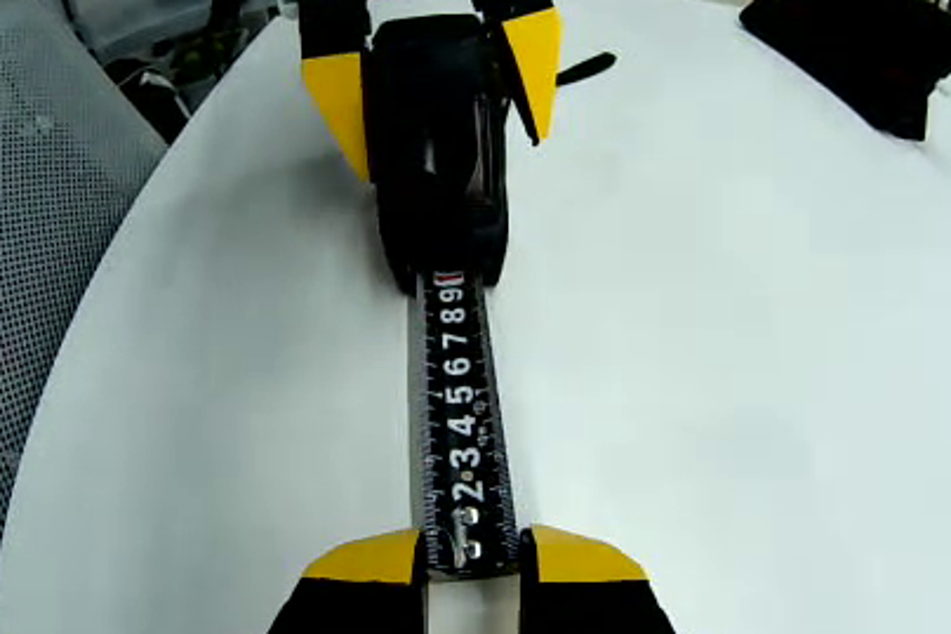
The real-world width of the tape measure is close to 2.3 cm.
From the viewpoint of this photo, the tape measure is 11.7 cm away.
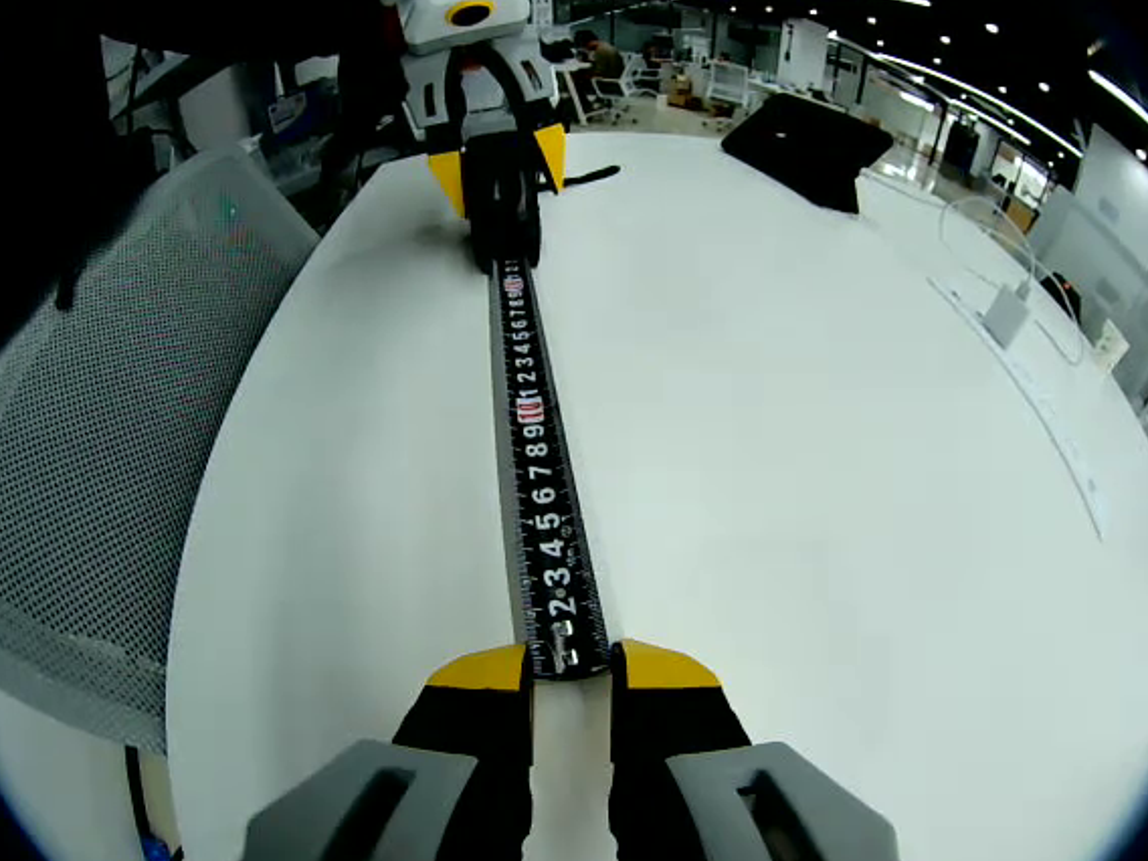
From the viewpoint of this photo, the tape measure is 12.9 cm away.
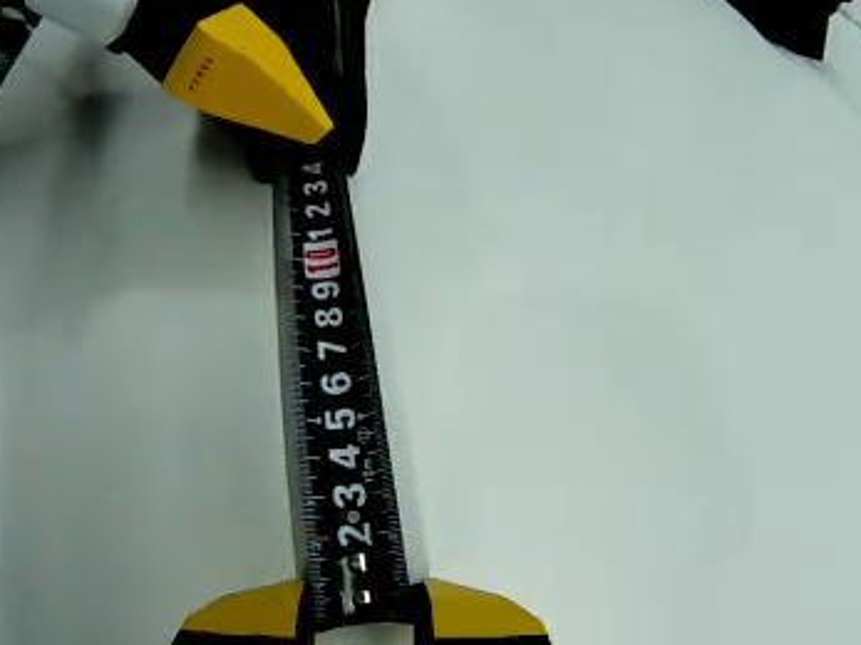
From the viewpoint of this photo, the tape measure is 11.7 cm away.
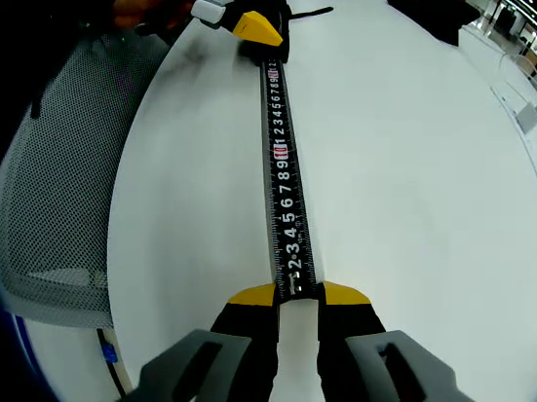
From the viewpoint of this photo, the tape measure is 12.1 cm away.
